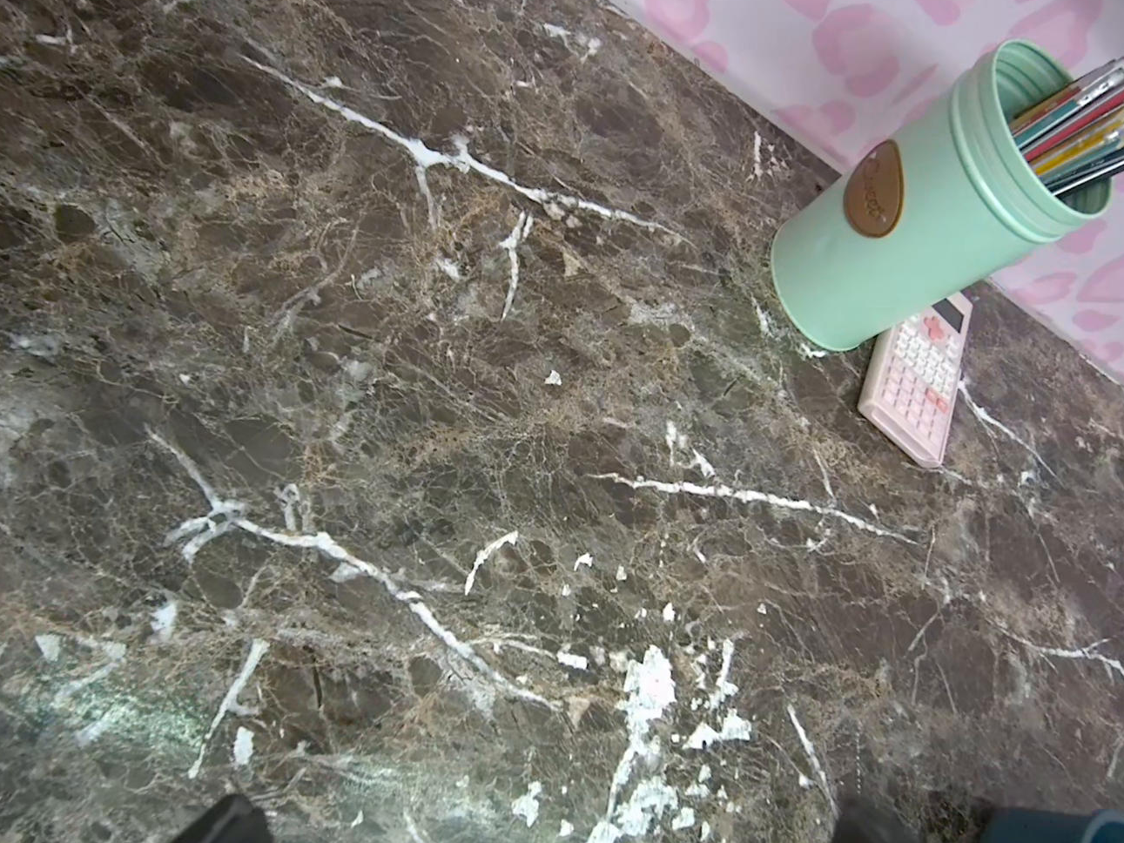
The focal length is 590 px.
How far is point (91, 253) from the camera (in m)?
0.265
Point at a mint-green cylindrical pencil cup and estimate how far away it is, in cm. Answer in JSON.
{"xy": [904, 237], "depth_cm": 35.3}
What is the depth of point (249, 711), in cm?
25.3
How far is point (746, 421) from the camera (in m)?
0.399
